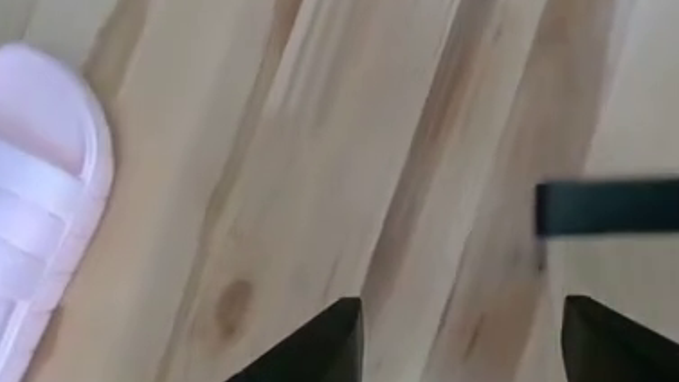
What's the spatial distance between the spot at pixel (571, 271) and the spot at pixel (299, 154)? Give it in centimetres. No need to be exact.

About 16 cm apart.

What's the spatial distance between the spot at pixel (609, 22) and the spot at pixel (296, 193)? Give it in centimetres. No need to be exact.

About 19 cm apart.

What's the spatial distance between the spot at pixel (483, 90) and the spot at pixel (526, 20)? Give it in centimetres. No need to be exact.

About 4 cm apart.

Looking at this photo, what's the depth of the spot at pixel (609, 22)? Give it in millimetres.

About 285 mm.

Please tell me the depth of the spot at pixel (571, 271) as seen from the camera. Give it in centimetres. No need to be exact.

About 27 cm from the camera.

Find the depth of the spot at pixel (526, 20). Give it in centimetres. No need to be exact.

Somewhere near 30 cm.

